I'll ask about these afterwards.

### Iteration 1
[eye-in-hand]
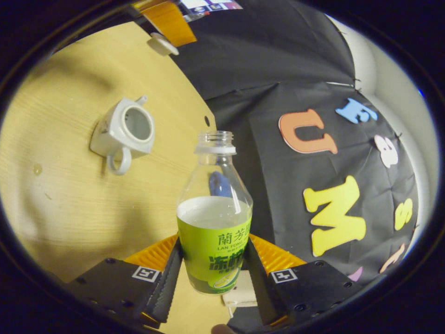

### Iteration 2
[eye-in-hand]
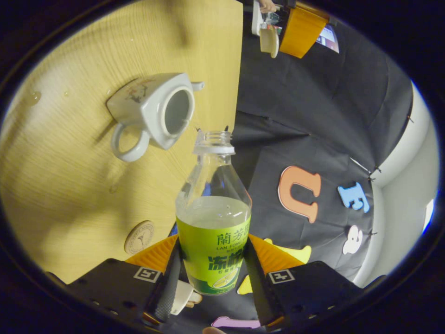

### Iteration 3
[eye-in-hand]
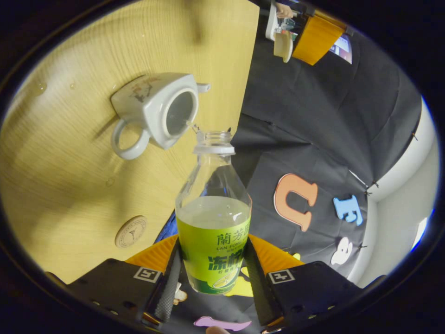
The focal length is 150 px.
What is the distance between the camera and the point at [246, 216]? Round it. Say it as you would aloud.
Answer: Ten centimetres
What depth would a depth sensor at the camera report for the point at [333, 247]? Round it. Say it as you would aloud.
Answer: Fifty-five centimetres
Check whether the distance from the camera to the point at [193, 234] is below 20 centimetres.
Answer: Yes
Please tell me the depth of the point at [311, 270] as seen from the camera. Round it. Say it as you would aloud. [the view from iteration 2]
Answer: Six centimetres
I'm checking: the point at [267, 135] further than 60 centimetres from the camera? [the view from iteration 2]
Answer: Yes
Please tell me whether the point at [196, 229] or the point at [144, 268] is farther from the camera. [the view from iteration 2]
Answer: The point at [196, 229]
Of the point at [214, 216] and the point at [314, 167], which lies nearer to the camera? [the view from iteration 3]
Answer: The point at [214, 216]
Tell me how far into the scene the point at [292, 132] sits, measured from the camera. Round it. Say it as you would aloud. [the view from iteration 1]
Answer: Seventy-one centimetres
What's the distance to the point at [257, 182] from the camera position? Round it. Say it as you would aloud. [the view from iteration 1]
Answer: Sixty-eight centimetres
